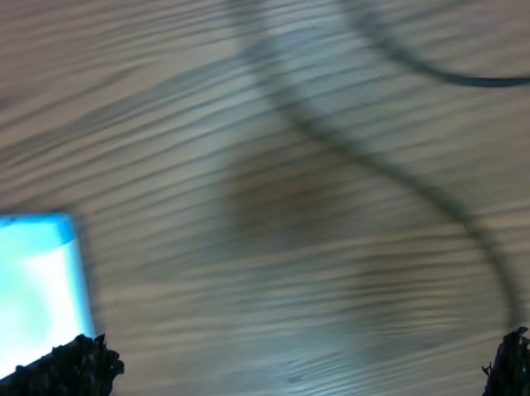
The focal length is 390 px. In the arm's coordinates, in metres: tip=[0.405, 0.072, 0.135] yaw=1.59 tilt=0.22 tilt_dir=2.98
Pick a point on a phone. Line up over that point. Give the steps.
Phone: at (10, 297)
Spot straight below the gripper: (295, 223)
Gap right in the image: about -0.173 m
Gap up in the image: about -0.044 m
Image right, in the arm's axes = (cos(yaw), sin(yaw)) = (cos(1.59), sin(1.59)) = (-0.019, 1.000)
Image up, in the arm's axes = (-sin(yaw), cos(yaw)) = (-1.000, -0.019)
Move = gap right * image right + gap up * image up = -0.173 * (-0.019, 1.000) + (-0.044) * (-1.000, -0.019) = (0.047, -0.172) m
New position = tip + move = (0.405, 0.072) + (0.047, -0.172) = (0.452, -0.100) m
Length of the move = sqrt(0.047^2 + (-0.172)^2) = 0.178 m
Lined up before moving (within 0.02 m)? 0.178 >= 0.02, so no
